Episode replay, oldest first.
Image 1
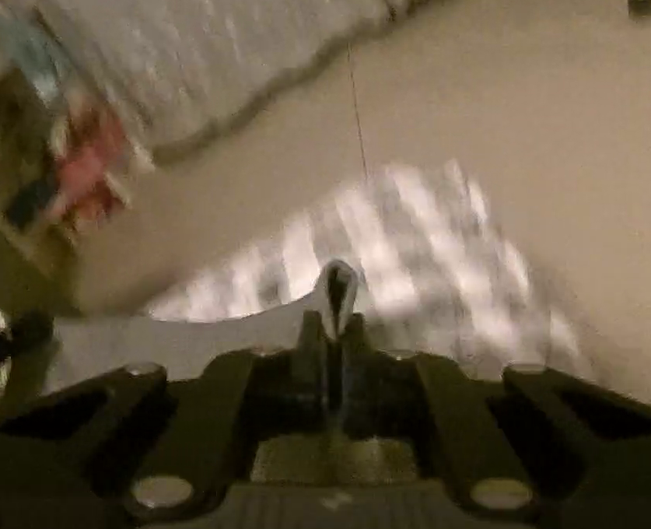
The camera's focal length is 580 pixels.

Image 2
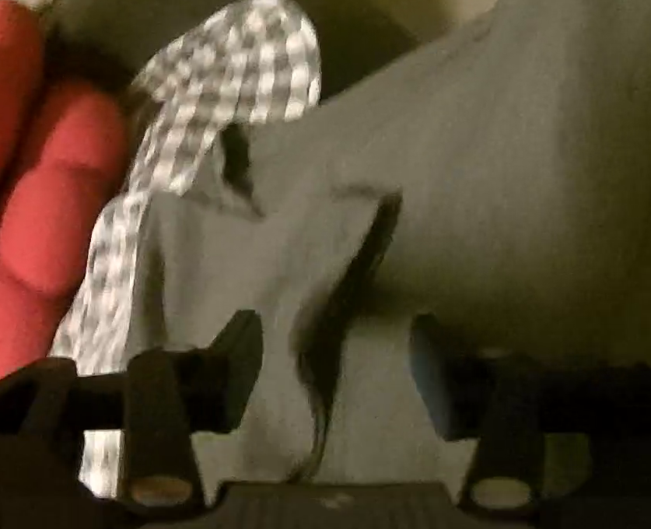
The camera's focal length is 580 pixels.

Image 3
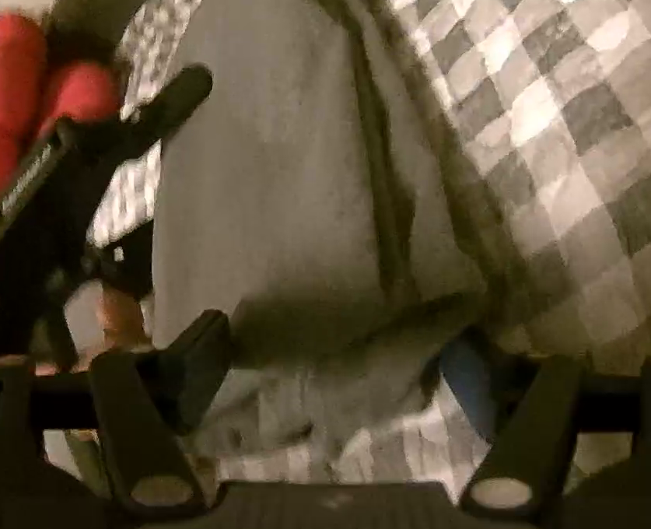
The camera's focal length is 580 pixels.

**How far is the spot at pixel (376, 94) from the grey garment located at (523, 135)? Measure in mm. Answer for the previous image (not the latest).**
113 millimetres

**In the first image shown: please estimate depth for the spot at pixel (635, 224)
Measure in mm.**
667 millimetres

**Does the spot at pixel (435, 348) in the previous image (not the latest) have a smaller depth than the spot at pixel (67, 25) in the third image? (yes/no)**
Yes

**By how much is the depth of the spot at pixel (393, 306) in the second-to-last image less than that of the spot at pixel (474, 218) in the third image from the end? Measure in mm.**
118 millimetres

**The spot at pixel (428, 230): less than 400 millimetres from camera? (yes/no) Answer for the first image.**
Yes

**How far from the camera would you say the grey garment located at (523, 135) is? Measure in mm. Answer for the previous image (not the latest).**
148 millimetres

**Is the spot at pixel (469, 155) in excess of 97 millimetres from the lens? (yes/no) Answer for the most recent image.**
Yes

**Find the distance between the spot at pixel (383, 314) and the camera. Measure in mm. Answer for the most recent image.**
154 millimetres

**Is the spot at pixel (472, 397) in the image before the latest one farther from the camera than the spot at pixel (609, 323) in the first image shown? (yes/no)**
No

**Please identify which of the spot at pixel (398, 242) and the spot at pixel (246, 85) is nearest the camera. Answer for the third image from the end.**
The spot at pixel (398, 242)

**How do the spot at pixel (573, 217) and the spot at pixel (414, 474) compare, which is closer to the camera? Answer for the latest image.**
The spot at pixel (573, 217)

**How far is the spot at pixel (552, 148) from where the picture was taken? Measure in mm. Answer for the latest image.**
145 millimetres

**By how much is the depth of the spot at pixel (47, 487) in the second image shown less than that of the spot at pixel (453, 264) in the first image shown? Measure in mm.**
195 millimetres

